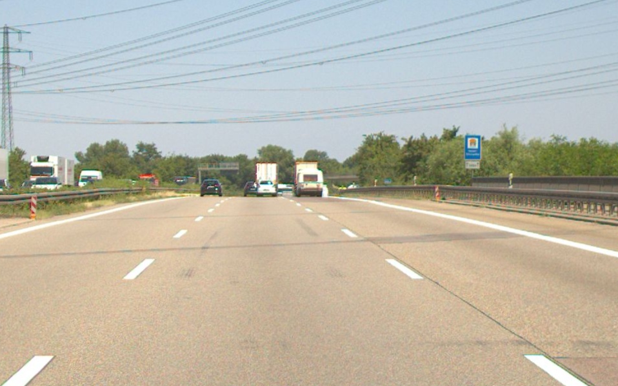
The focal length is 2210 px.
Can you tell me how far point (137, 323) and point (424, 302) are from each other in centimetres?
461

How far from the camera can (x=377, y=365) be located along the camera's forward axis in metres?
16.9

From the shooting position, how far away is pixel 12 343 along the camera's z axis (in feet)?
61.5

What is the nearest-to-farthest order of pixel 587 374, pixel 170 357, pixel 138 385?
pixel 138 385 → pixel 587 374 → pixel 170 357

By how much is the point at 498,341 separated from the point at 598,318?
3083 millimetres

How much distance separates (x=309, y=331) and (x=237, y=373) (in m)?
3.95

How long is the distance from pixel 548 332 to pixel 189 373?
500 centimetres

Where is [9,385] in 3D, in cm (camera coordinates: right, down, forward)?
(-207, 132, 1524)

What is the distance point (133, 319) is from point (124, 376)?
5.75 m

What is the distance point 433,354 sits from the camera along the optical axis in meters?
17.8

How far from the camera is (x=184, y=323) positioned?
825 inches

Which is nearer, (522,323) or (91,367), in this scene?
(91,367)

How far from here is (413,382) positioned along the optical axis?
15565 mm

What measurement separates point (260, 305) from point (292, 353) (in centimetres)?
592

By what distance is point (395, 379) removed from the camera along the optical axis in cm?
1582

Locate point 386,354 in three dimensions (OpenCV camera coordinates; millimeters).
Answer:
(620, 1291, 17781)

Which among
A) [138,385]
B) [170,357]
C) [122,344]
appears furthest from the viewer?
[122,344]

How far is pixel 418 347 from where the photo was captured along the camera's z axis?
18.4m

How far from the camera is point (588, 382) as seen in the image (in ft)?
51.0

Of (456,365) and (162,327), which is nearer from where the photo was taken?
(456,365)

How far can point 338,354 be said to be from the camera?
58.4ft

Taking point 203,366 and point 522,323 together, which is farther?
point 522,323

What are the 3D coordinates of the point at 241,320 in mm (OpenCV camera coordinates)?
(-662, 1251, 21747)
